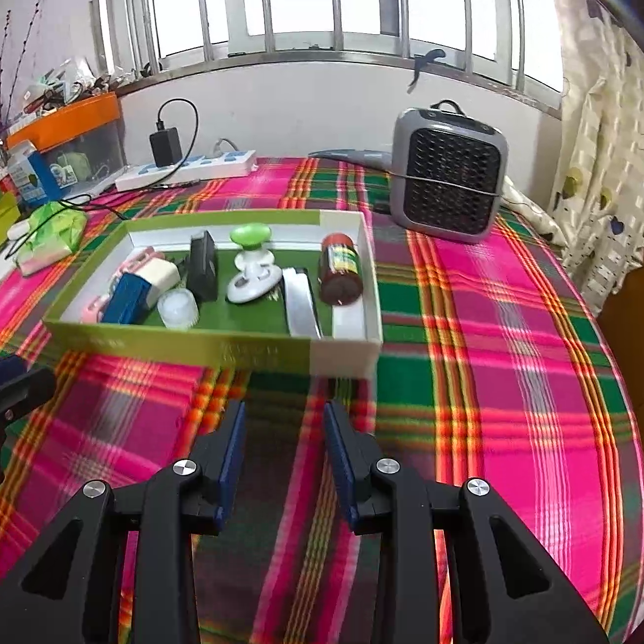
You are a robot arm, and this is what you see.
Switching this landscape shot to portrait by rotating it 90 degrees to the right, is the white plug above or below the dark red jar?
above
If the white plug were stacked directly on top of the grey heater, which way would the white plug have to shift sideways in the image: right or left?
right
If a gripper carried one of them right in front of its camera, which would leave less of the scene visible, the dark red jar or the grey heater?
the grey heater
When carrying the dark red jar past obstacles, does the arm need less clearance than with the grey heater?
yes
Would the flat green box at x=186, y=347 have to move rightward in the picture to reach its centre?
yes
